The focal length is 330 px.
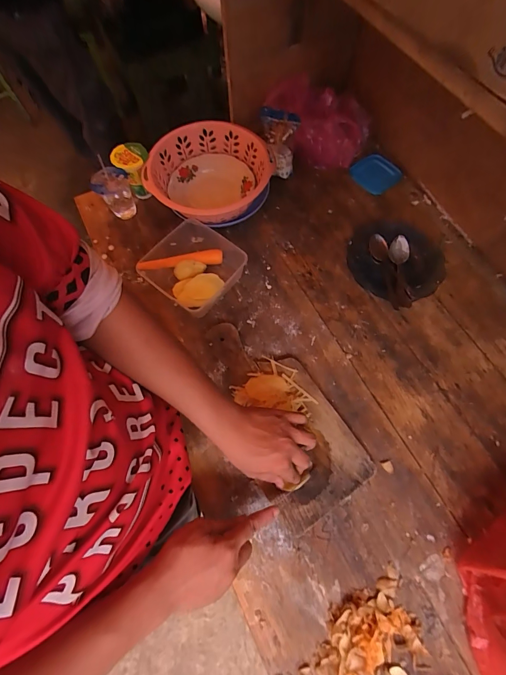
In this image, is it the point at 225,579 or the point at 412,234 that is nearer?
the point at 225,579

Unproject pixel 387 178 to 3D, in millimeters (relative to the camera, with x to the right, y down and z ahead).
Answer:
(294, -348, 705)

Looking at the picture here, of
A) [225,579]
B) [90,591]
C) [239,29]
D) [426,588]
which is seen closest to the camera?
[90,591]

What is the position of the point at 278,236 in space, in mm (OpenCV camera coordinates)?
(53, -208, 674)

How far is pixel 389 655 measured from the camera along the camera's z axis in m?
0.442

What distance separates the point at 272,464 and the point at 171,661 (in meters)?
1.038

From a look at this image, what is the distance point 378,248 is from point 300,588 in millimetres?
582

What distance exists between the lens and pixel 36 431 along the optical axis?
0.251 meters

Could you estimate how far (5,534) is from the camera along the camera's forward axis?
8.70 inches

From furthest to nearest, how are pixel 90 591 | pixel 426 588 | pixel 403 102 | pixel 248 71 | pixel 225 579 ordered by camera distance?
pixel 403 102
pixel 248 71
pixel 426 588
pixel 225 579
pixel 90 591

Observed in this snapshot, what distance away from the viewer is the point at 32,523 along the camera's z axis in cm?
24.7

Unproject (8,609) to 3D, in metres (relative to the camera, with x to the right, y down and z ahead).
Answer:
(-0.162, 0.179, 0.228)

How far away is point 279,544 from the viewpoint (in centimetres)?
48.9

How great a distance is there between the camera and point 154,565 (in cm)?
39.0

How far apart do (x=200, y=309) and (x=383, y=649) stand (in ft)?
1.830

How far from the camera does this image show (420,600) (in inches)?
18.15

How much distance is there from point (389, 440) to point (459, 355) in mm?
207

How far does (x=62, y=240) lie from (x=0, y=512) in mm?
213

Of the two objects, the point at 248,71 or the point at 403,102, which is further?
the point at 403,102

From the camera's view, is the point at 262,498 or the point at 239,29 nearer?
the point at 262,498

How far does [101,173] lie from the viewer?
621mm

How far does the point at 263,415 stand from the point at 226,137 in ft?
1.859

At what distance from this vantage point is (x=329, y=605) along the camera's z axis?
461 mm
